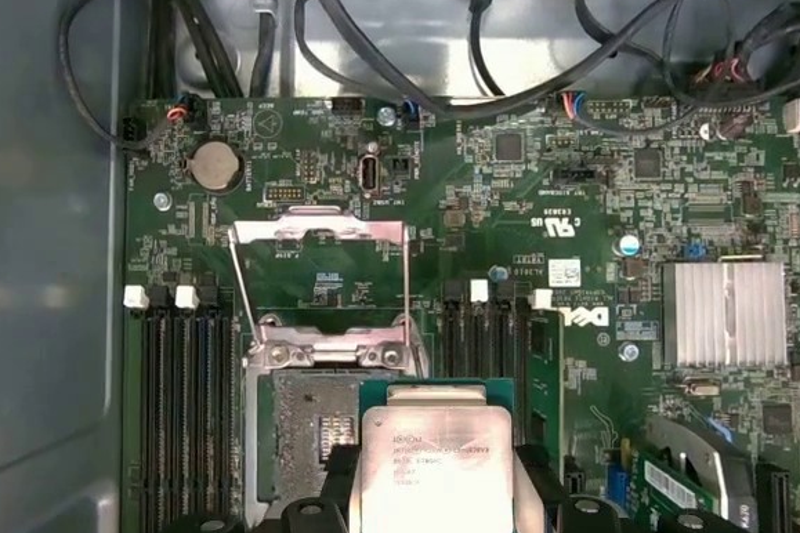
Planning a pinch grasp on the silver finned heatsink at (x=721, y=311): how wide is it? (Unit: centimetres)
It measures about 4.6 cm.
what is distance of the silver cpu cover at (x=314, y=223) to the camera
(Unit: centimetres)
It's 22.8 cm away.
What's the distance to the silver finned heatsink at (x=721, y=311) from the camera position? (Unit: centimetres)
Maybe 21.5 cm.
